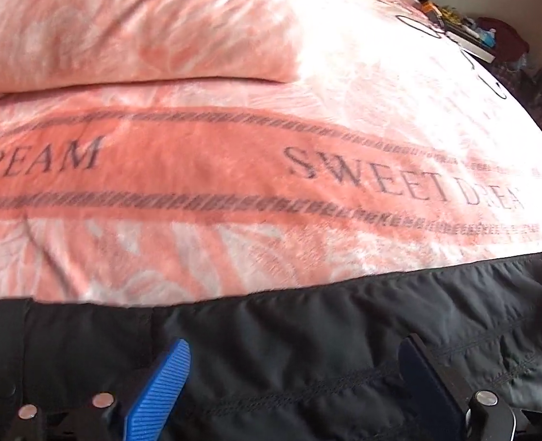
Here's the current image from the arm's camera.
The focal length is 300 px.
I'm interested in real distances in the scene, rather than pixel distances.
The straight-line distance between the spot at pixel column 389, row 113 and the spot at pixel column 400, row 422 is 364 millimeters.
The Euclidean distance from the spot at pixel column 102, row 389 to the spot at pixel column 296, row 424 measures 113 millimeters.
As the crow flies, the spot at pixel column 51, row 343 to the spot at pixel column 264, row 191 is 196 millimeters.
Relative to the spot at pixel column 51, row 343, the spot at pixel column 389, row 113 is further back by 230 millimeters.
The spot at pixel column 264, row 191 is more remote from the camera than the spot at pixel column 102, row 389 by 115 millimeters.
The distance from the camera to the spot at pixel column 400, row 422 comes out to 139 millimeters.
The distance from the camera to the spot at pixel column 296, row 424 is 135 millimeters.
